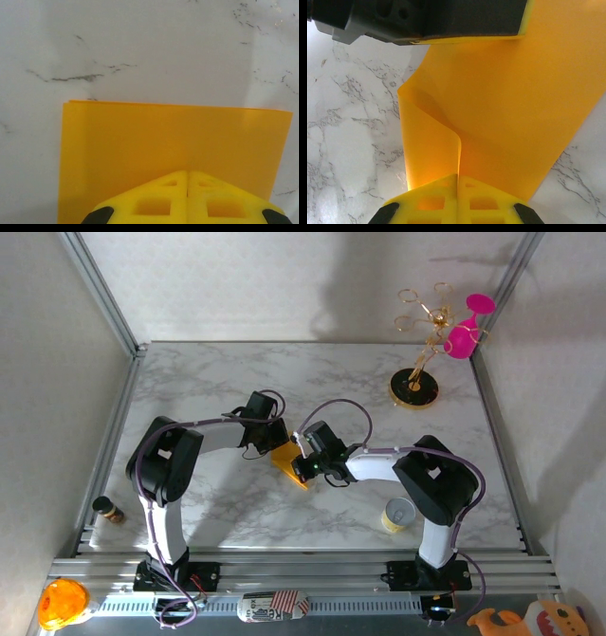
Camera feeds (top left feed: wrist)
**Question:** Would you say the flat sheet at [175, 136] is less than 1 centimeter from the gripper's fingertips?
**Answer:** no

